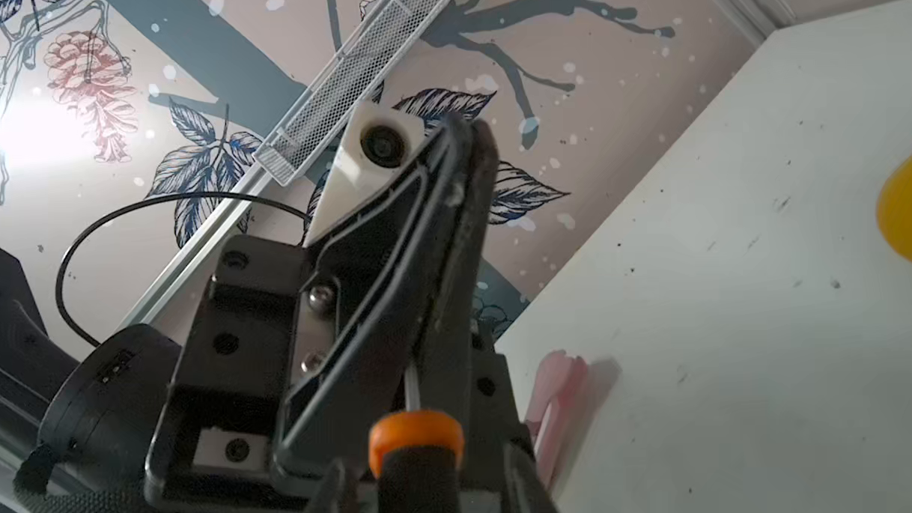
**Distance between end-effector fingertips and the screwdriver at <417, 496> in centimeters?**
0.8 cm

